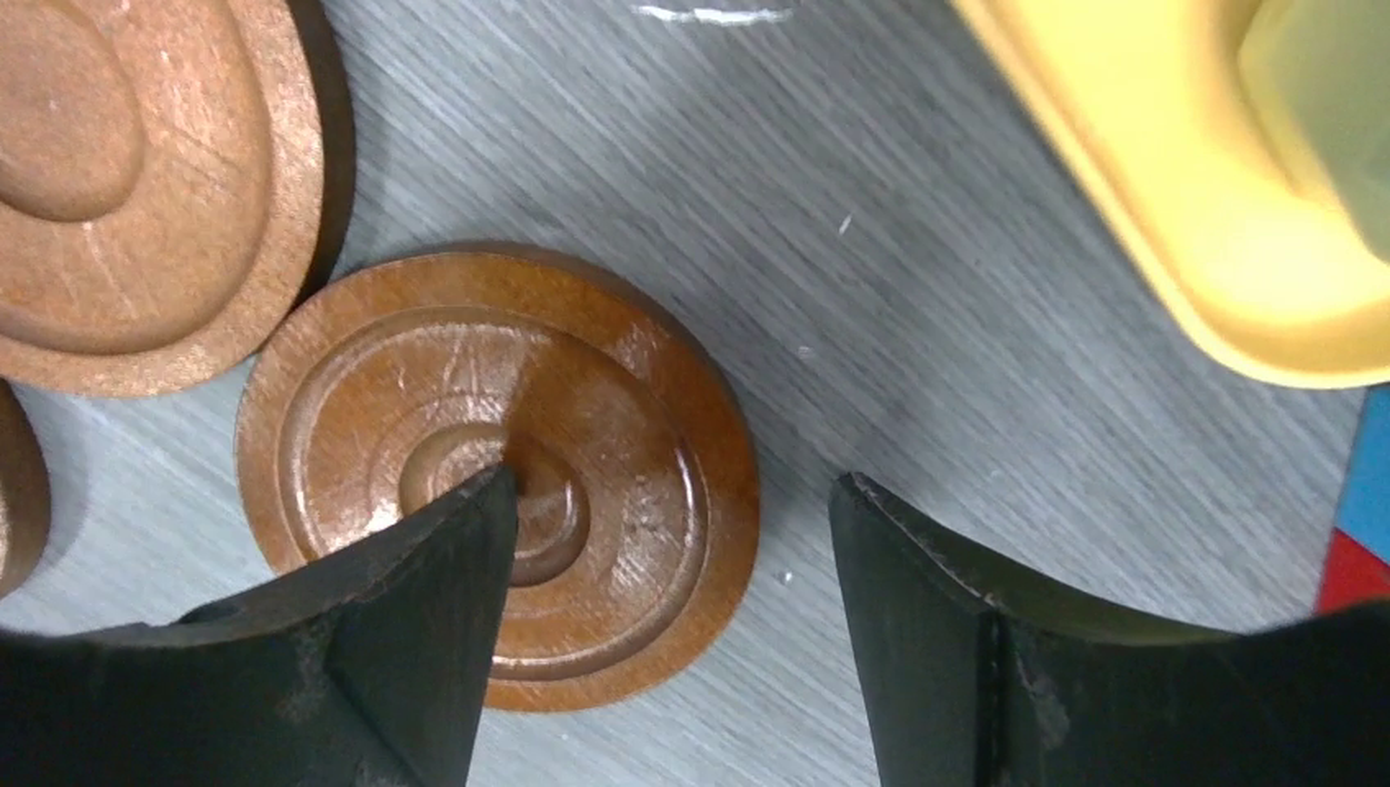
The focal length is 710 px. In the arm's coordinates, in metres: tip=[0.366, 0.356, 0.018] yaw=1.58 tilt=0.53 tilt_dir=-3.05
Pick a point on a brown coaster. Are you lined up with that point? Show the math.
Brown coaster: at (479, 356)
Spot straight below the gripper: (672, 488)
Gap right in the picture ≈ -0.036 m
Gap up in the picture ≈ 0.030 m
Picture right, in the arm's axes = (cos(yaw), sin(yaw)) = (cos(1.58), sin(1.58)) = (-0.009, 1.000)
Picture up, in the arm's axes = (-sin(yaw), cos(yaw)) = (-1.000, -0.009)
Move = gap right × picture right + gap up × picture up = -0.036 × (-0.009, 1.000) + 0.030 × (-1.000, -0.009) = (-0.030, -0.036) m
Target = tip + move = (0.366, 0.356) + (-0.030, -0.036) = (0.336, 0.320) m
Length of the move = √((-0.030)² + (-0.036)²) = 0.047 m
Lined up (within 0.02 m)? 0.047 ≥ 0.02, so no
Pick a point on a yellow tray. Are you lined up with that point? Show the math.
Yellow tray: at (1266, 277)
Spot straight below the gripper: (672, 488)
Gap right in the picture ≈ 0.105 m
Gap up in the picture ≈ 0.046 m
Picture right, in the arm's axes = (cos(yaw), sin(yaw)) = (cos(1.58), sin(1.58)) = (-0.009, 1.000)
Picture up, in the arm's axes = (-sin(yaw), cos(yaw)) = (-1.000, -0.009)
Move = gap right × picture right + gap up × picture up = 0.105 × (-0.009, 1.000) + 0.046 × (-1.000, -0.009) = (-0.047, 0.105) m
Target = tip + move = (0.366, 0.356) + (-0.047, 0.105) = (0.319, 0.461) m
Length of the move = √((-0.047)² + 0.105²) = 0.115 m
Lined up (within 0.02 m)? 0.115 ≥ 0.02, so no
